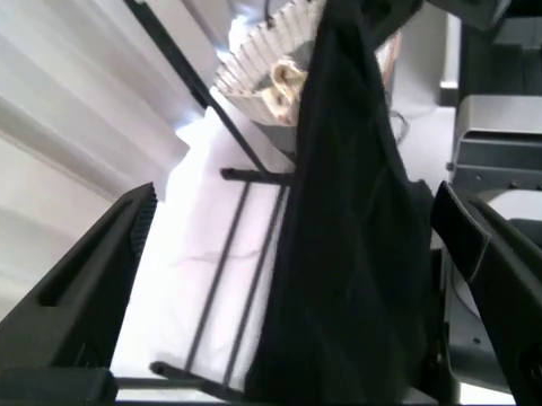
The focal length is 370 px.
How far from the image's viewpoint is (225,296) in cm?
118.0

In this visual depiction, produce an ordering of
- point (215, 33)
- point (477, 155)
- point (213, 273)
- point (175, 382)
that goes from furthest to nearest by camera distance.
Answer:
1. point (215, 33)
2. point (213, 273)
3. point (175, 382)
4. point (477, 155)

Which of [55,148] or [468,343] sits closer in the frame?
[468,343]

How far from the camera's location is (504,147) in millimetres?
403

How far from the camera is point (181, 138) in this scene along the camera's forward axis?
4.736 ft

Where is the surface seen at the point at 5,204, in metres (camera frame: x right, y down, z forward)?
(-0.686, 0.004, 0.920)

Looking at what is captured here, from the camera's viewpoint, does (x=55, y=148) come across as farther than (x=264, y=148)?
No

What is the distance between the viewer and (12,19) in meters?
0.875

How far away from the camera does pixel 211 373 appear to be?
3.538 ft

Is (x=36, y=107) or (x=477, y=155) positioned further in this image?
(x=36, y=107)

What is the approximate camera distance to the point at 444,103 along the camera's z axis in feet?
4.021

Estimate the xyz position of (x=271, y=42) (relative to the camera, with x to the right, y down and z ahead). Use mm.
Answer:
(1, -467, 1058)

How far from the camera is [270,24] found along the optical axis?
1.015m

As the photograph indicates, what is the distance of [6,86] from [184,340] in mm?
867

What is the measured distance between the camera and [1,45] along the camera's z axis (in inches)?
34.18

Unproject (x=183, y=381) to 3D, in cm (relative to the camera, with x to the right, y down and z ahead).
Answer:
(-24.2, 49.5, 99.8)

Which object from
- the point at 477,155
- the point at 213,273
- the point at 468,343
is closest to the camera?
the point at 468,343

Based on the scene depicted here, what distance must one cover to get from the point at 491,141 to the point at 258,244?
0.892 metres

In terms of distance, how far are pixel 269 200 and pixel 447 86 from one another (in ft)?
2.370

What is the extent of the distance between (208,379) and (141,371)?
0.245 meters

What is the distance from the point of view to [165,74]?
4.374 feet

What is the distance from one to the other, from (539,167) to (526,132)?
46 mm

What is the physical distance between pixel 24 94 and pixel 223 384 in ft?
3.158
